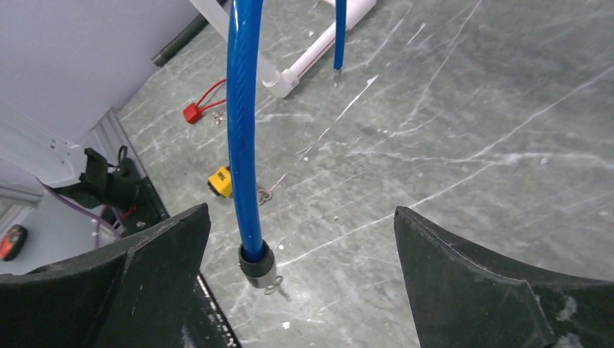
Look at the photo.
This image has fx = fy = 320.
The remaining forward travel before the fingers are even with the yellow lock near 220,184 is 0.241 m.
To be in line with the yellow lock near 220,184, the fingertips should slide 0.149 m to the left.
